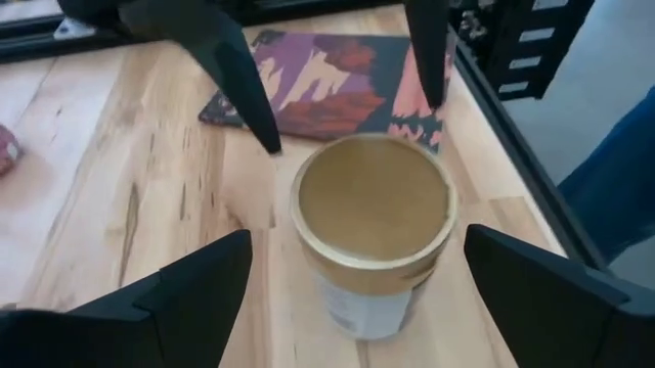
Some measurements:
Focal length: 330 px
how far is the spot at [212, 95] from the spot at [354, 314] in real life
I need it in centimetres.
About 28.4 centimetres.

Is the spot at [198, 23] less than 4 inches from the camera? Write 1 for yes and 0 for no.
0

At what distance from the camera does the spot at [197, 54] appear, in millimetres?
About 137 millimetres.

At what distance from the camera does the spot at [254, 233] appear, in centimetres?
About 24.0 centimetres.

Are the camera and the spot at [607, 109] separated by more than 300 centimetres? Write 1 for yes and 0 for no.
0

